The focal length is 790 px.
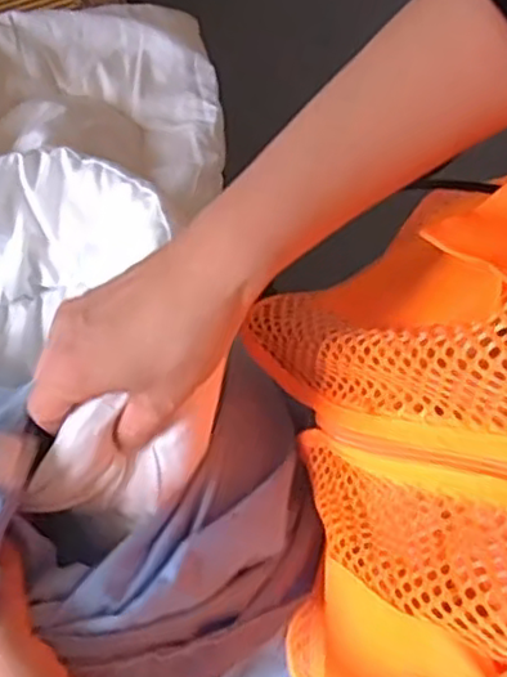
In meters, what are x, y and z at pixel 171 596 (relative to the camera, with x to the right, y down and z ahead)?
(-0.042, 0.121, 0.398)

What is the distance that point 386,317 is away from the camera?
0.410m

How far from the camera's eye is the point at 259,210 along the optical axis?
1.026ft

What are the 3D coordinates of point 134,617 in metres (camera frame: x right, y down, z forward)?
(-0.059, 0.129, 0.391)

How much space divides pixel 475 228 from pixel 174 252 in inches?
4.94

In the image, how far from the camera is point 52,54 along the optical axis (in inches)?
28.73

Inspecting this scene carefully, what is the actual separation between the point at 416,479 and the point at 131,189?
216 millimetres

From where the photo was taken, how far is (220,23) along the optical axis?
1.261 metres

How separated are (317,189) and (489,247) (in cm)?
7.3

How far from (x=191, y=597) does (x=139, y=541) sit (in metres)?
0.036

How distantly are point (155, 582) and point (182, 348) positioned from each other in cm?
13.2

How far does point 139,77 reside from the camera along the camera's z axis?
736 mm

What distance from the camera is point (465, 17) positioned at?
30.1 centimetres

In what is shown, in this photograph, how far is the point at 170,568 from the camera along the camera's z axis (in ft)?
1.312

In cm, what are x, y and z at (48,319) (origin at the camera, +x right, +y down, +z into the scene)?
(-14.4, -1.4, 53.8)

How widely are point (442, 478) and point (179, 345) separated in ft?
0.412

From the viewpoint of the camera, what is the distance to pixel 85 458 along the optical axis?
1.244 ft

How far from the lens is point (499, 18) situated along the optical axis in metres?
0.303
